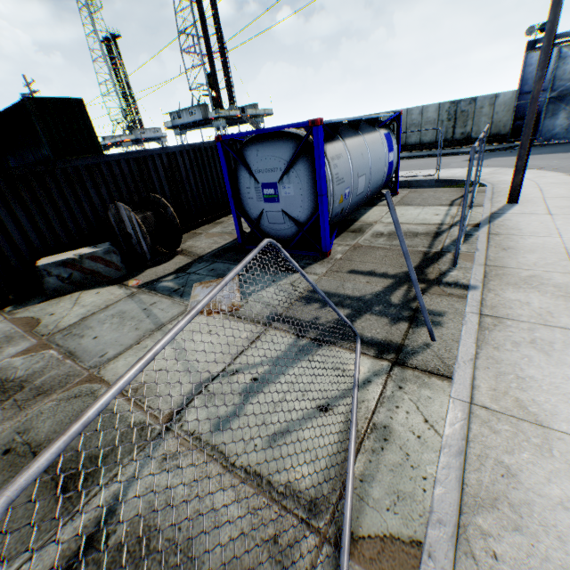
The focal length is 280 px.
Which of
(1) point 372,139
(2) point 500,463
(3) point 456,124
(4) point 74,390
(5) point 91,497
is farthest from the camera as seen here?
(3) point 456,124

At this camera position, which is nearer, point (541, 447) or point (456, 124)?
point (541, 447)

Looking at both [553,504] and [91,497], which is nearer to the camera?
[553,504]

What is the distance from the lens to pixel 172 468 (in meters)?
2.89

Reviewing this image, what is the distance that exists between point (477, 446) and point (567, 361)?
1.82 metres

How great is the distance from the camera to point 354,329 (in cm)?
429

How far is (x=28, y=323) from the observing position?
6.11 meters

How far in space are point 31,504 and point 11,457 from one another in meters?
0.85

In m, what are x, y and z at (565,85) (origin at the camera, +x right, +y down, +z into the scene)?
(18.55, -13.24, 18.88)

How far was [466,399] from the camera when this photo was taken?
3.13 meters

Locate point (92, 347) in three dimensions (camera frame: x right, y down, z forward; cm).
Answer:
(-337, 110, 498)

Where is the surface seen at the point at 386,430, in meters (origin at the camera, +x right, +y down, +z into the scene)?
(1.05, 1.50, 2.94)

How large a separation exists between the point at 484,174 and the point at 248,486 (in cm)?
1583

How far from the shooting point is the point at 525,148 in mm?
8086

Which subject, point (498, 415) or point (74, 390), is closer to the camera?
point (498, 415)

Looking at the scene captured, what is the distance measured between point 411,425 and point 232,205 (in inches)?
272

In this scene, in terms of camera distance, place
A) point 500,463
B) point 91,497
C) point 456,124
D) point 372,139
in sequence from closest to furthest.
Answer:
point 500,463, point 91,497, point 372,139, point 456,124

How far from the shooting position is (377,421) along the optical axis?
3039mm

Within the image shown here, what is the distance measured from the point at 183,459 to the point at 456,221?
28.5ft

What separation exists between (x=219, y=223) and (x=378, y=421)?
10.2 metres

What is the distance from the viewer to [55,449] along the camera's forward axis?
4.16 feet

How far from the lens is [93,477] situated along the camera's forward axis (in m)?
2.91

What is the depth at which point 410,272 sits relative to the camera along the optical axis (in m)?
3.54
